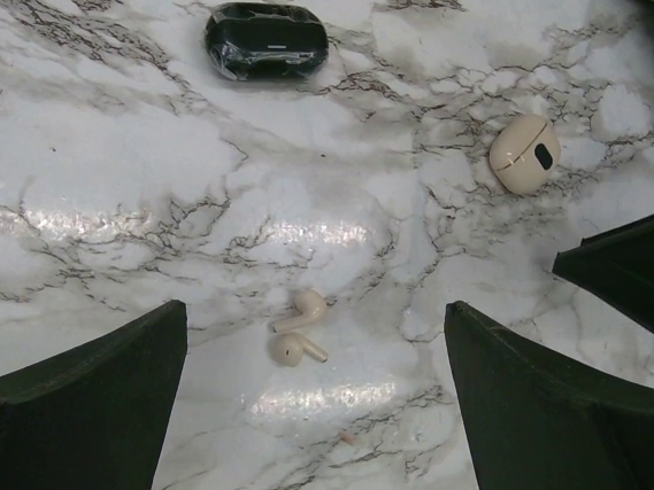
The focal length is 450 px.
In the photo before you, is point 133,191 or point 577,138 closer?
point 133,191

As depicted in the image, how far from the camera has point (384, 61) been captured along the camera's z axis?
0.29 metres

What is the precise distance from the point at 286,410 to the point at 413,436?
0.09m

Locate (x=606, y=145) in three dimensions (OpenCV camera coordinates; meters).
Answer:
(0.227, -0.081, 0.360)

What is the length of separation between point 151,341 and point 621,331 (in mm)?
370

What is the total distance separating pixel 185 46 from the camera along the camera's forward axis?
0.793ft

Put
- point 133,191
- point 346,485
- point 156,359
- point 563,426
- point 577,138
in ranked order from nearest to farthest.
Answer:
point 563,426 < point 156,359 < point 133,191 < point 346,485 < point 577,138

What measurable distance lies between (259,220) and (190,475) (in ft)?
0.45

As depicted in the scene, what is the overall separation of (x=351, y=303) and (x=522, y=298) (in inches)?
5.29

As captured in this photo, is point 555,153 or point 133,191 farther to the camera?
point 555,153

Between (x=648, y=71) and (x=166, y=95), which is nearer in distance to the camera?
(x=166, y=95)

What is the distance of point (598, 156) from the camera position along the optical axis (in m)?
0.36

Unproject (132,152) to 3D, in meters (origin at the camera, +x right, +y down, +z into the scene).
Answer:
(-0.098, -0.047, 0.228)

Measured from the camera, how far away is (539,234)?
326 millimetres

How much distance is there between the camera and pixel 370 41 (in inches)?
11.18

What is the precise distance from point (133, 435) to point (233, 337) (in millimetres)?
131

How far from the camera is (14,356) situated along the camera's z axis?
0.667ft

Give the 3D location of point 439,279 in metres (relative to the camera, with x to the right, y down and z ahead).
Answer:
(0.073, 0.022, 0.291)

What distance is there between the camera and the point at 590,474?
6.4cm

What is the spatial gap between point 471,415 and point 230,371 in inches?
5.95

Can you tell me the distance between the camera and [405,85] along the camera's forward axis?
11.48 inches

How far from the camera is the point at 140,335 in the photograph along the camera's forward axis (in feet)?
0.37

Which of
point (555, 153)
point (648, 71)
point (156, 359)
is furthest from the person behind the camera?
point (648, 71)
